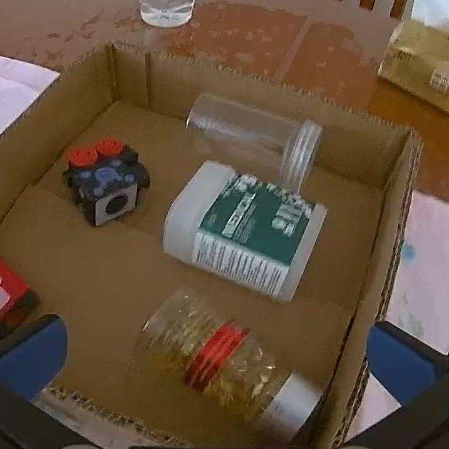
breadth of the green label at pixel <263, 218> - 53 millimeters
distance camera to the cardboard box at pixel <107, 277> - 280 millimeters
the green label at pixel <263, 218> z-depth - 261 millimeters
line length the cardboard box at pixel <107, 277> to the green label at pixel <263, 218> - 103 millimeters
